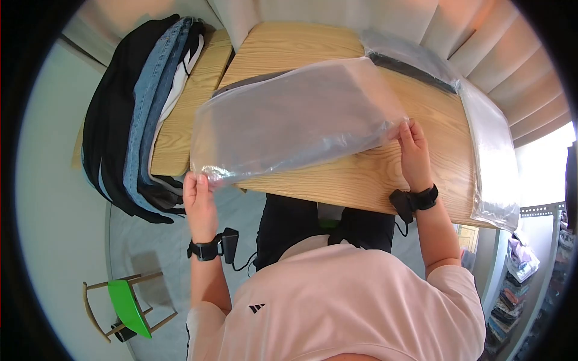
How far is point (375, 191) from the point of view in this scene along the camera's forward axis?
35.2 centimetres

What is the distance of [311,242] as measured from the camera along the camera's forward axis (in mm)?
451

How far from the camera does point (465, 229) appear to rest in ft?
2.948

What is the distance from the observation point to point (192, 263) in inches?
11.38

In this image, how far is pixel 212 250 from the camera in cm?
30.4

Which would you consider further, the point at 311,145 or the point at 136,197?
the point at 136,197

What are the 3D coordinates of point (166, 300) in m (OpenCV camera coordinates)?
(-1.045, 0.890, 0.968)

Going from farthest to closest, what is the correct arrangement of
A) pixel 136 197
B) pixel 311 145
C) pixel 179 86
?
pixel 179 86
pixel 136 197
pixel 311 145

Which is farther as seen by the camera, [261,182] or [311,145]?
[261,182]

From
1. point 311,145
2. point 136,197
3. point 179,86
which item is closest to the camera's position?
point 311,145

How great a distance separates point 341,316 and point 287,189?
25.3cm

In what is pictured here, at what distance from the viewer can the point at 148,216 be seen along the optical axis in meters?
0.584

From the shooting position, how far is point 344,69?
30.8cm

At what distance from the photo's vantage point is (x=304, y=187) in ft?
1.186

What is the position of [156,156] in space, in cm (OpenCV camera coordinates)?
(-39.1, -8.5, 39.4)

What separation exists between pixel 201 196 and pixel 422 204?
1.266 feet

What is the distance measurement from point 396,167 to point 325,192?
170 mm

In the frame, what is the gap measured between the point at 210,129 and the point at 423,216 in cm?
43.4

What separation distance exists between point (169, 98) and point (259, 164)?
0.394 metres

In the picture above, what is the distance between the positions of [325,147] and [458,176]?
39.2cm

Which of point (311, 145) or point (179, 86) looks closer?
point (311, 145)

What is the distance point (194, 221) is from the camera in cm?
27.7

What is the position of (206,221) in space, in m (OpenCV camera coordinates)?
(-0.154, 0.057, 0.281)
